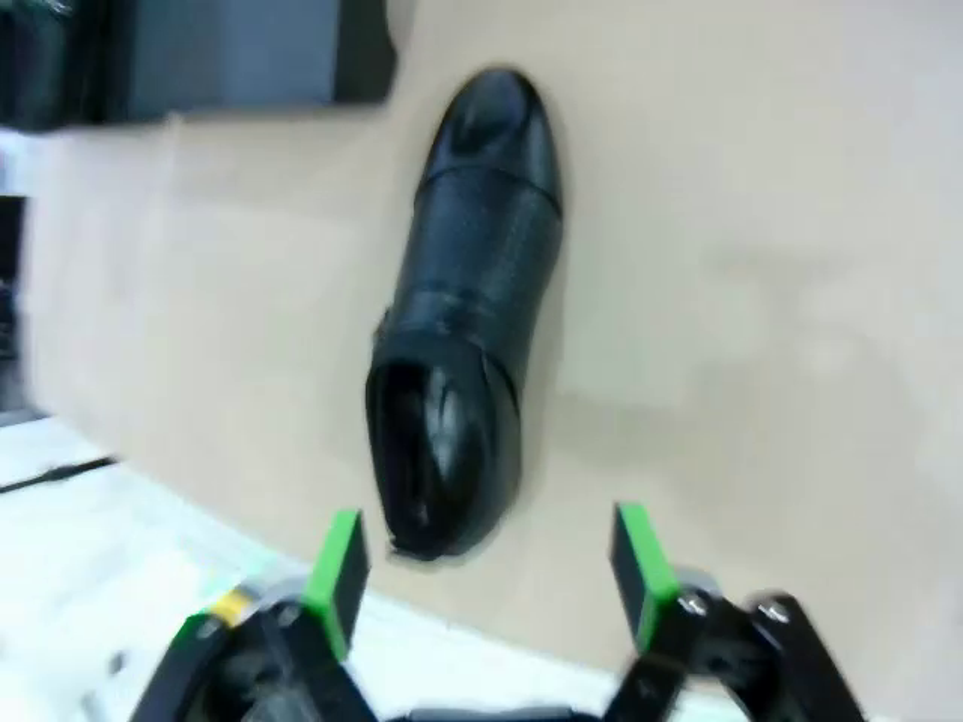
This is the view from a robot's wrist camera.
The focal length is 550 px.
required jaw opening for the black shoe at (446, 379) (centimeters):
6.8
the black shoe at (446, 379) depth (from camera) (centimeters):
23.2
